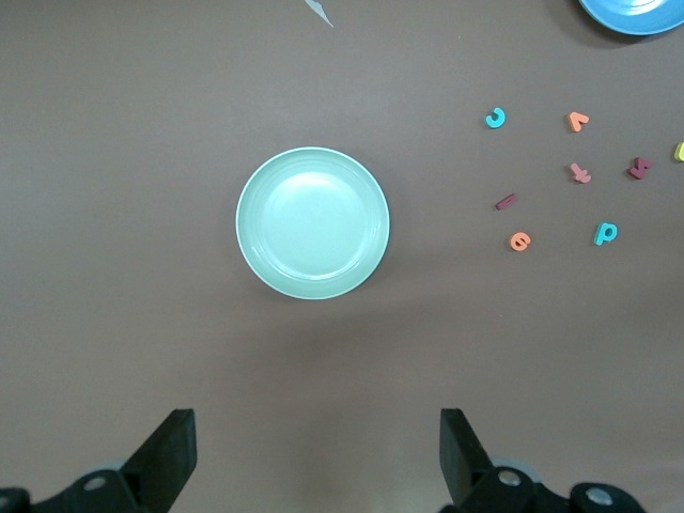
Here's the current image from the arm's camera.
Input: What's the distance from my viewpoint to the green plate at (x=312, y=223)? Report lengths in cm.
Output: 55.2
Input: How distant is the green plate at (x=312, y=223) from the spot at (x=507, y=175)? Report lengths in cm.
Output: 26.8
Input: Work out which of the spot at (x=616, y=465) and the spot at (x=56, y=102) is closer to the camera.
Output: spot at (x=56, y=102)
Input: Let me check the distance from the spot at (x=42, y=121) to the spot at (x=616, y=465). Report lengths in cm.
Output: 95.6
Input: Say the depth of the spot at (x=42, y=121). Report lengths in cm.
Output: 52.5
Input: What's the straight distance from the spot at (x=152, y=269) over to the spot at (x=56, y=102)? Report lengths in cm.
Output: 24.1
